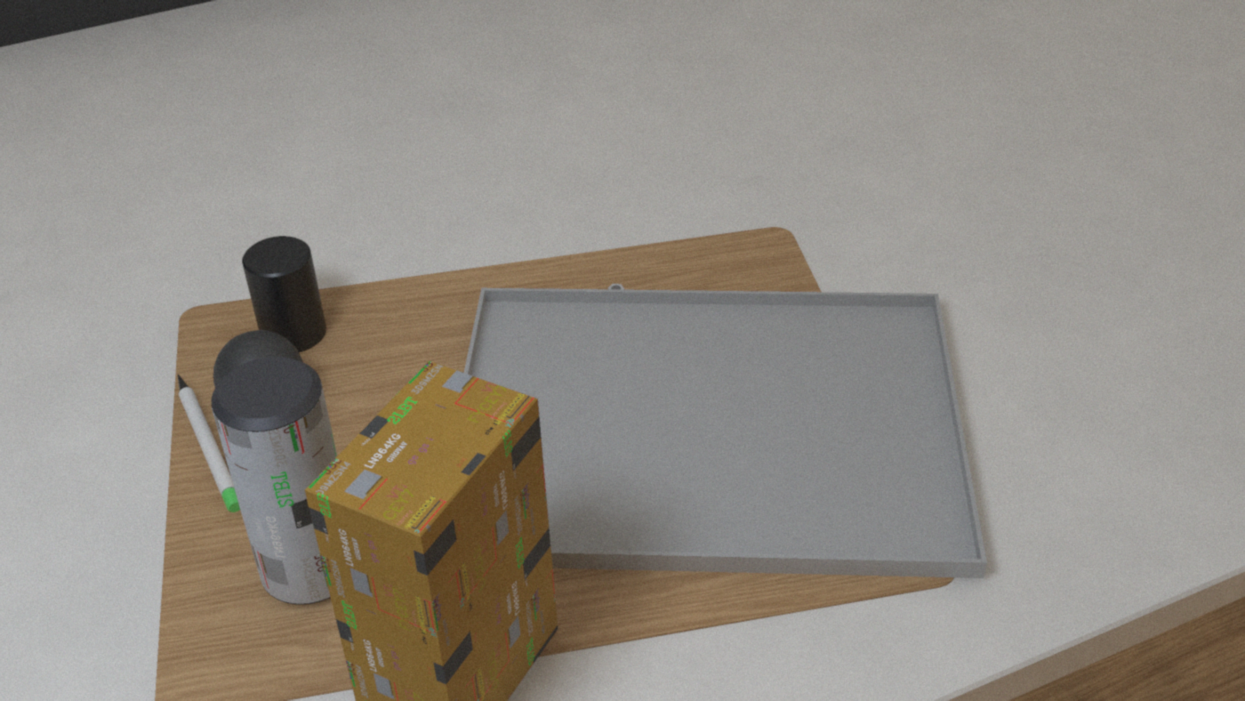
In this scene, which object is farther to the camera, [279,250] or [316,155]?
[316,155]

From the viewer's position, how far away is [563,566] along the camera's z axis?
30.73 inches

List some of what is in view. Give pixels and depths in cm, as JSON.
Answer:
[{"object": "tray", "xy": [741, 429], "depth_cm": 85.7}, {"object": "cylinder", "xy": [285, 290], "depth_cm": 89.2}]

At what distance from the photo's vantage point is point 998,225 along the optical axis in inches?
39.93

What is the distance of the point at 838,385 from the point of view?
88.4cm

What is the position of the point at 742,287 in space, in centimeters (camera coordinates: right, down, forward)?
(8.0, -4.2, 96.5)

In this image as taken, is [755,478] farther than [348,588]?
Yes

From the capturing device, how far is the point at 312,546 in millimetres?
737

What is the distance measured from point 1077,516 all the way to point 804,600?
0.167 m

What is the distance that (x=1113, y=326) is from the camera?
0.926 m

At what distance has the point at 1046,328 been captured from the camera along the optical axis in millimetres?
927

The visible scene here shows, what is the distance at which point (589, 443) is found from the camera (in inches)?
33.50

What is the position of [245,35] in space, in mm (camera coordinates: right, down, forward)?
(-328, -275, 1259)

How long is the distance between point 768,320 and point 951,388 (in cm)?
13.0

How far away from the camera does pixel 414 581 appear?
0.606 metres

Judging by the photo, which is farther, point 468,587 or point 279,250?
point 279,250

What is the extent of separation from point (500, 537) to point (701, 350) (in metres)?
0.293

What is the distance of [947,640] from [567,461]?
237 millimetres
